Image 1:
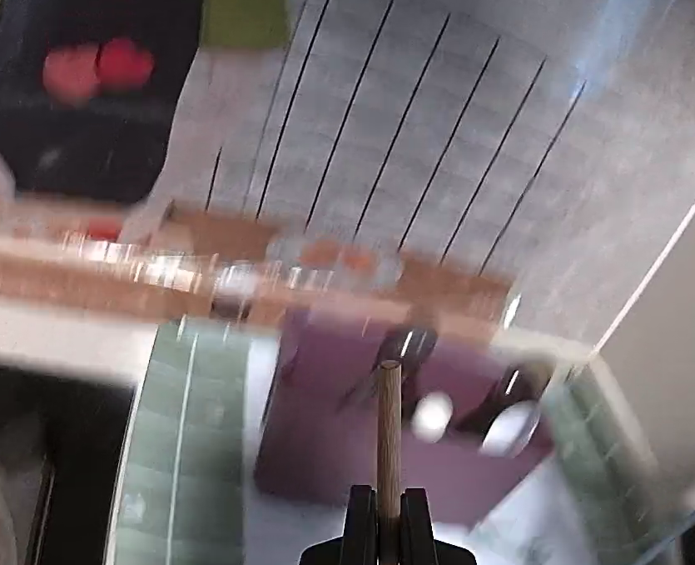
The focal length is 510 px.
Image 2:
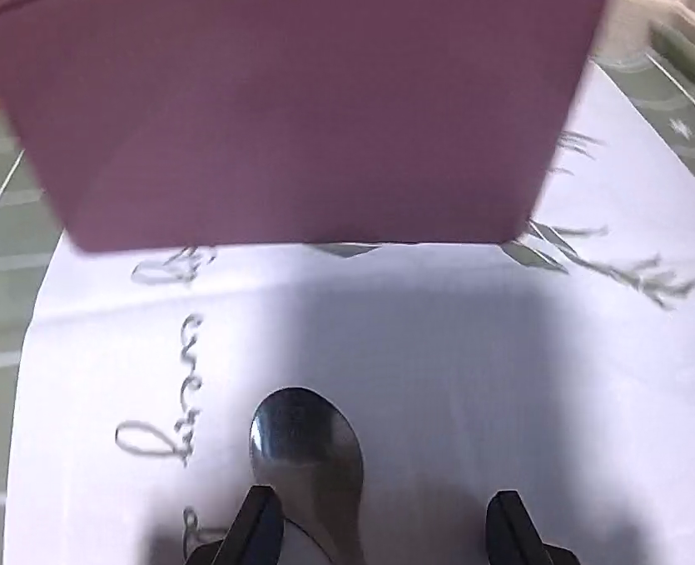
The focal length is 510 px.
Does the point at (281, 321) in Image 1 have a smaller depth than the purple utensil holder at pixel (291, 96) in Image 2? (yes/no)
no
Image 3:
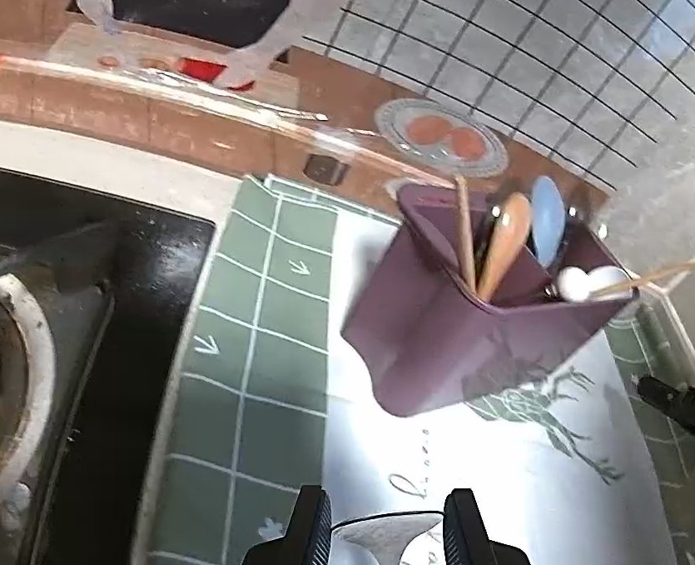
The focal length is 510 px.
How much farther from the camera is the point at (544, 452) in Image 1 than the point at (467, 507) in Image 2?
0.181 metres
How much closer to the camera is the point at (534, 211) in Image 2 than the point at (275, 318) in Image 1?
0.255 metres
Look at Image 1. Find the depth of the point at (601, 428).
approx. 0.459 metres
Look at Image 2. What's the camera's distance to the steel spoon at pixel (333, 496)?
approx. 0.122 metres
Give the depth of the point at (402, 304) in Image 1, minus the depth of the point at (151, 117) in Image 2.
0.329 metres
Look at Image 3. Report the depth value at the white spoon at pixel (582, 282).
approx. 0.275 metres
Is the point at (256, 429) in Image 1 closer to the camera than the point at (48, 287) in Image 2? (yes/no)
no
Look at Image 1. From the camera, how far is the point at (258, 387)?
approx. 0.411 metres
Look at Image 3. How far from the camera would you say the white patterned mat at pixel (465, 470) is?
approx. 0.290 metres
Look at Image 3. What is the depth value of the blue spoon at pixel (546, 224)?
approx. 0.324 metres
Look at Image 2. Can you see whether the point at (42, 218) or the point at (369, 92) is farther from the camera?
the point at (42, 218)
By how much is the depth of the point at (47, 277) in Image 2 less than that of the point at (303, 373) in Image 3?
0.122 metres
